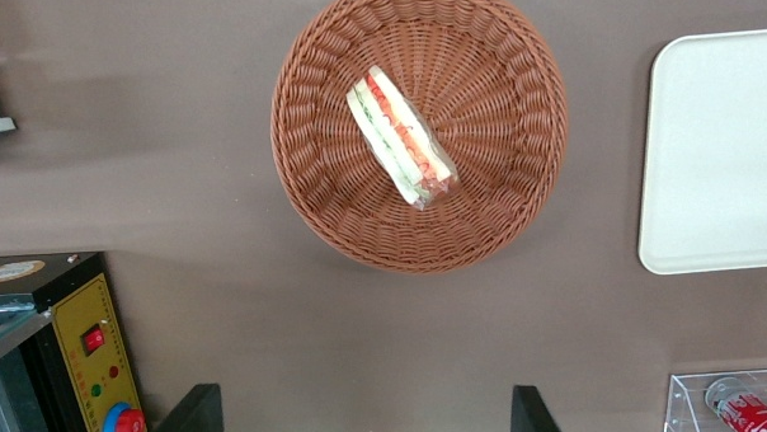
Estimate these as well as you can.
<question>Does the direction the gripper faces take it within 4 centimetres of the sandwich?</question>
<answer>no</answer>
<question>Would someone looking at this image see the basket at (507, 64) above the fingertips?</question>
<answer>Yes.</answer>
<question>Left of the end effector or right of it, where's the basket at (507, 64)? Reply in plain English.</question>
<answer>It's right for the basket.</answer>
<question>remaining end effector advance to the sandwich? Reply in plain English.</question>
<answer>Something like 30.7 centimetres.</answer>
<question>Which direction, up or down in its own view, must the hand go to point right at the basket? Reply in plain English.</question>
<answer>Up.</answer>
